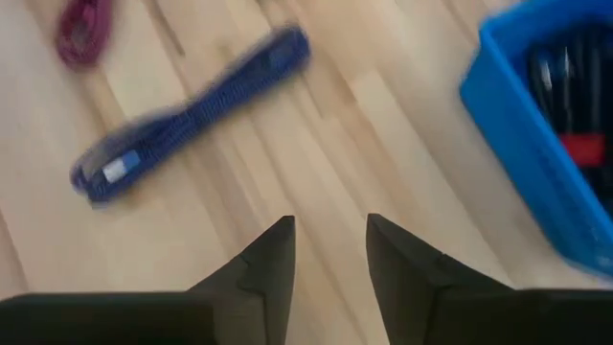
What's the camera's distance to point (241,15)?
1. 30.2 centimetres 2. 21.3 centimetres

2.

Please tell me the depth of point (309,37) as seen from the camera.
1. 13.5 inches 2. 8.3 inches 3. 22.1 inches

2.

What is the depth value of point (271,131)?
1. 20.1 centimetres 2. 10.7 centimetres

1.

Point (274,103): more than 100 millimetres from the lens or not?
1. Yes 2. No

1.

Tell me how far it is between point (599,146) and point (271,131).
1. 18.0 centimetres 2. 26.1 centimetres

1.

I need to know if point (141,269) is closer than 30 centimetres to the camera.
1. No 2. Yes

2.

